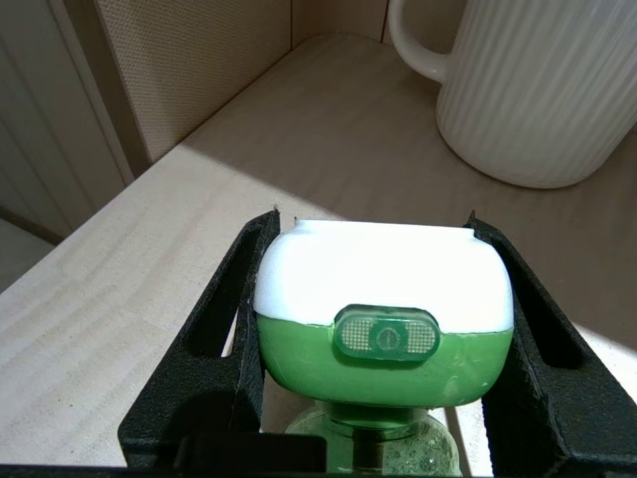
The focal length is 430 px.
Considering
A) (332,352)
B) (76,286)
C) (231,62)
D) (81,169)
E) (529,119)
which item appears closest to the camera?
(332,352)

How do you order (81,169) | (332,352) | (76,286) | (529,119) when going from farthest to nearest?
(81,169)
(529,119)
(76,286)
(332,352)

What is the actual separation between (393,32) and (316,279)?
190mm

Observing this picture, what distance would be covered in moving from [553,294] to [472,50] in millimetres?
114

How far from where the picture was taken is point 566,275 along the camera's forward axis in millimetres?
178

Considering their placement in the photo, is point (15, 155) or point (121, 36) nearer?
point (121, 36)

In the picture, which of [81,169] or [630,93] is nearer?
[630,93]

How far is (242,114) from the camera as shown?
21.9cm

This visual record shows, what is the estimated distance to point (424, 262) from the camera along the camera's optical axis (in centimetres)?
7.0

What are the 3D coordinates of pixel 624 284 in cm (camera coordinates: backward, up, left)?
(-17.7, -1.9, -13.1)

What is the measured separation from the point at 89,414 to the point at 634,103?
238 mm

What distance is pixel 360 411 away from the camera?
74 millimetres

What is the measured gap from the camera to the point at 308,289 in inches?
2.73

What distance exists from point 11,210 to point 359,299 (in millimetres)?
1137

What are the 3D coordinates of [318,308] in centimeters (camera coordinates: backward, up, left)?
(-6.8, -1.1, 0.0)

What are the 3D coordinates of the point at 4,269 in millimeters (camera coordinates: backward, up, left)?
(-948, -66, 680)

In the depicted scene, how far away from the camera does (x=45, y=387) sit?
136 millimetres

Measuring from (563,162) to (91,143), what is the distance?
0.611 meters

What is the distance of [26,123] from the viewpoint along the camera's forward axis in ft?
2.189

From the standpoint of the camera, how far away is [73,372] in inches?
5.49

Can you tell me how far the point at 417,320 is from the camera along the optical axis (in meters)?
0.065

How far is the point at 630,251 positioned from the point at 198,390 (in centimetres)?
20.3

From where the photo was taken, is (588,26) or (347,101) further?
(347,101)
